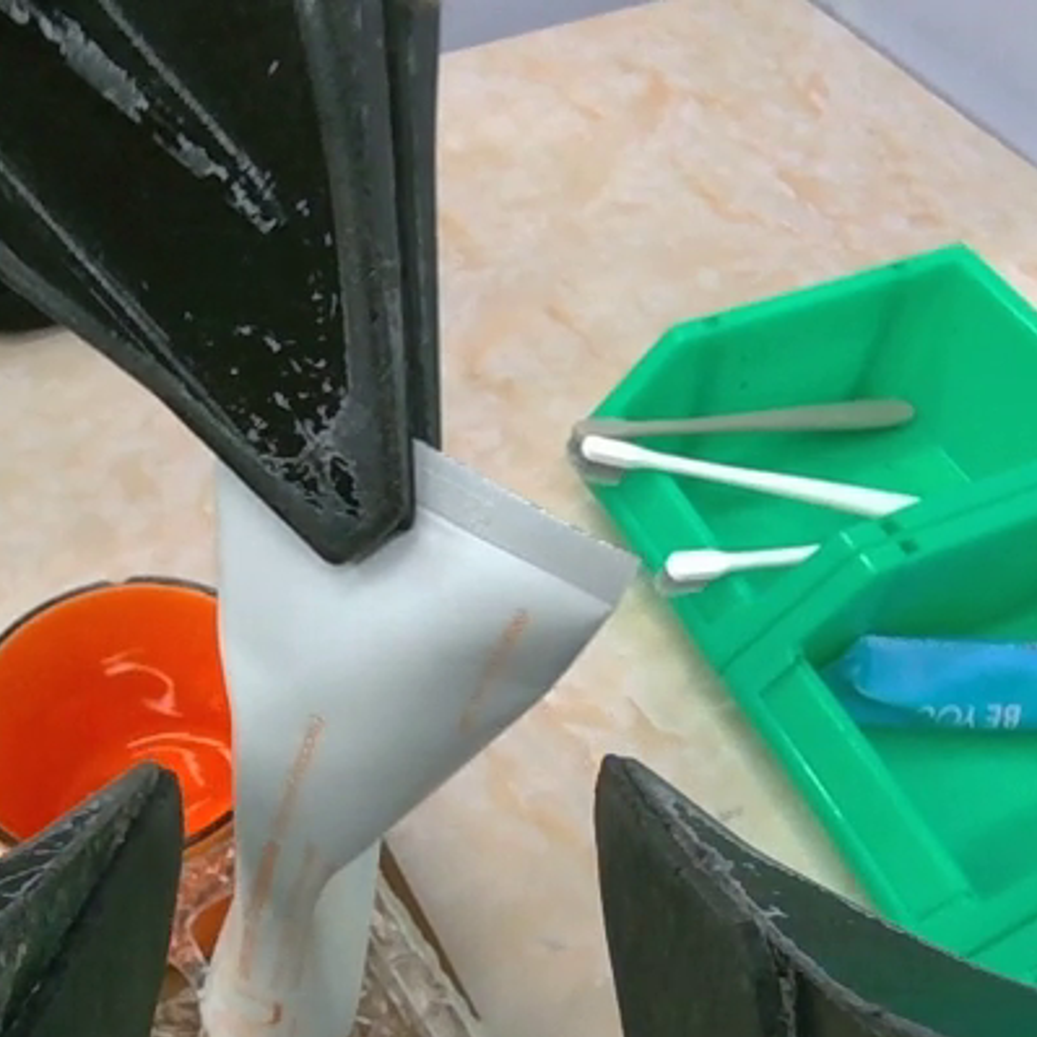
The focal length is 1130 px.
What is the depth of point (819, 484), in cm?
44.8
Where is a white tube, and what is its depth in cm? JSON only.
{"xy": [391, 651], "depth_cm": 12.8}
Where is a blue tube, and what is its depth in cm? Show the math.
Position in the image: (942, 687)
Edge pixels: (1018, 730), (1021, 642)
Size in pixels = sqrt((1021 - 1018)**2 + (730 - 642)**2) = 88 px
Real size ~ 3.2 cm
Distance from the camera = focal length * real size / size in pixels = 1130 * 3.2 / 88 = 41.1 cm
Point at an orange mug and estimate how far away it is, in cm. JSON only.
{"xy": [92, 695], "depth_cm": 33.3}
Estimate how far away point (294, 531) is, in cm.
13.0
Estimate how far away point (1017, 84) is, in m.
0.651
